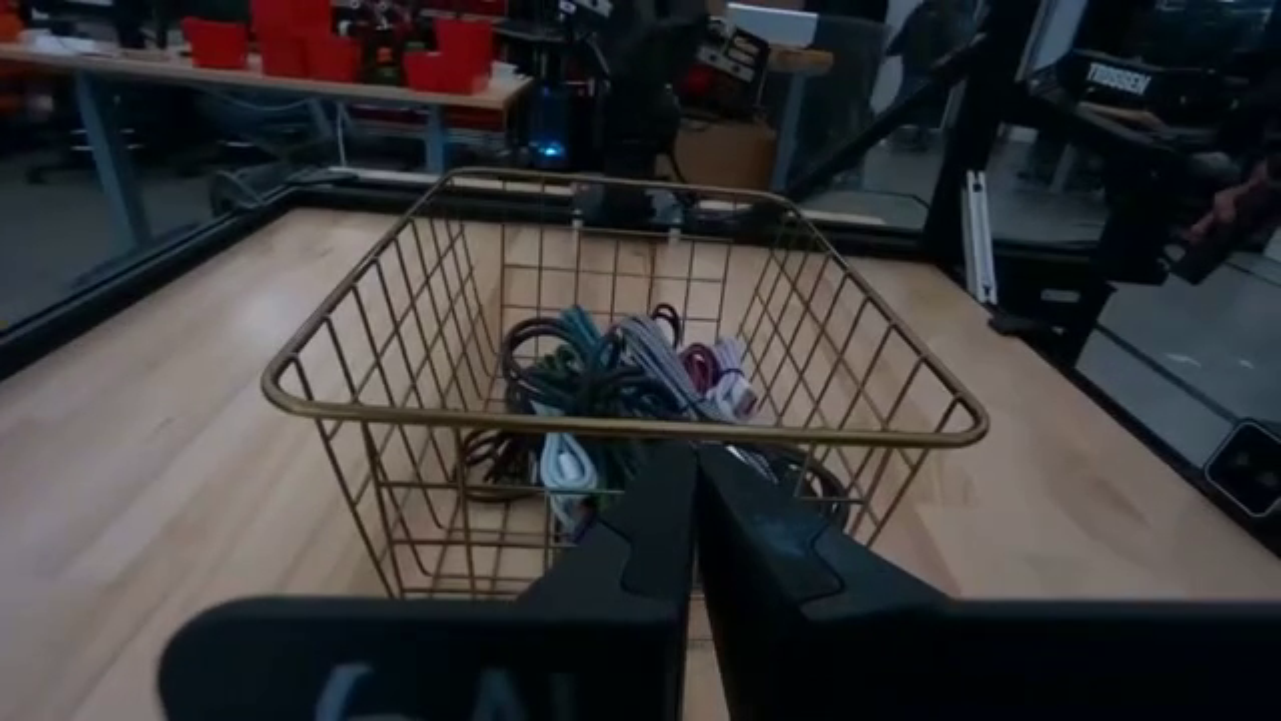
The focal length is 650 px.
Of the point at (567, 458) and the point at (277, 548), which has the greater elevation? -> The point at (567, 458).
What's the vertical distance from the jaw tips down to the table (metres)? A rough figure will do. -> 0.16 meters.
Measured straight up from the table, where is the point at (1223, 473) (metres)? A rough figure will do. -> 0.02 meters.
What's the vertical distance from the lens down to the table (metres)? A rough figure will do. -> 0.23 meters.
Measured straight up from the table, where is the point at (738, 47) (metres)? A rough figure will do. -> 0.20 meters.
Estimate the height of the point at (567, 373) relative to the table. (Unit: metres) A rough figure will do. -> 0.05 meters.
